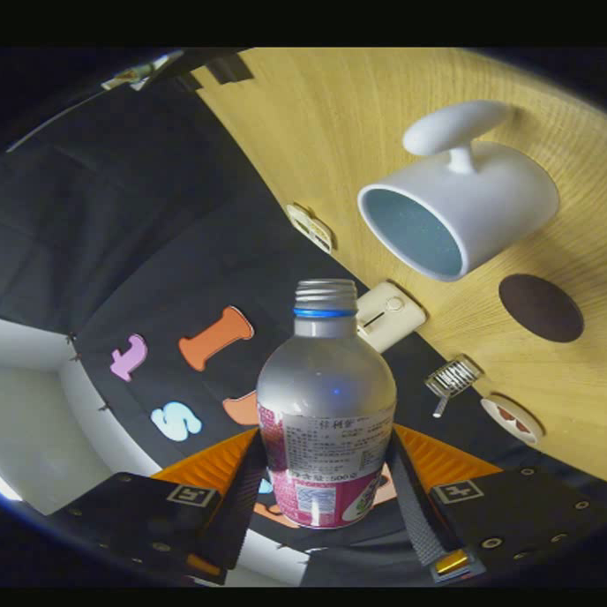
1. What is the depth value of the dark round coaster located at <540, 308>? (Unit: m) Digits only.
0.191
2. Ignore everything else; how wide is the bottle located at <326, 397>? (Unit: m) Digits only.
0.057
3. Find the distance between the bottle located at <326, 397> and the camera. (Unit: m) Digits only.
0.103
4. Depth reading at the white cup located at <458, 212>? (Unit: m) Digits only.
0.083
